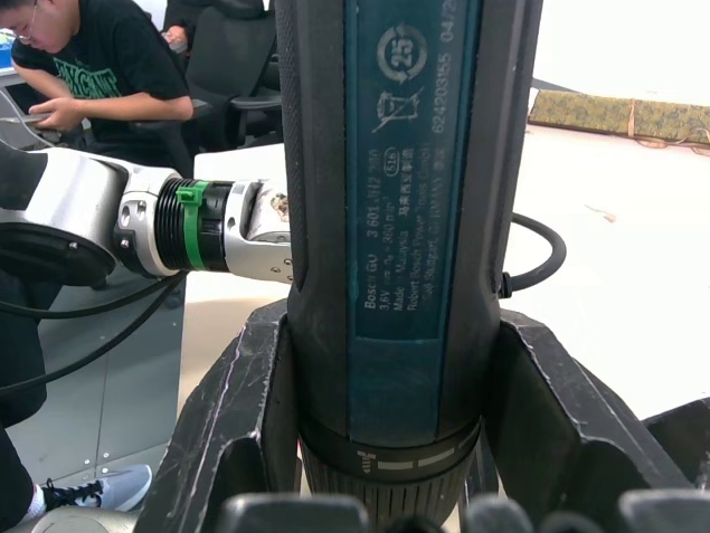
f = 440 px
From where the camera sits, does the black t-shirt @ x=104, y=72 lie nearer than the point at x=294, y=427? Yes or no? no
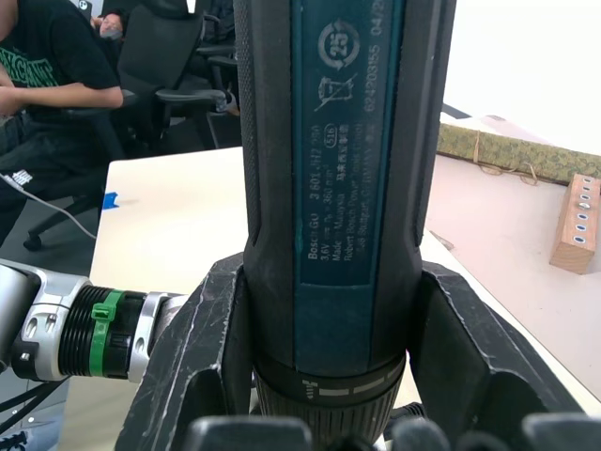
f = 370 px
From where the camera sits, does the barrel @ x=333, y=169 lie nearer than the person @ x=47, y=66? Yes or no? yes
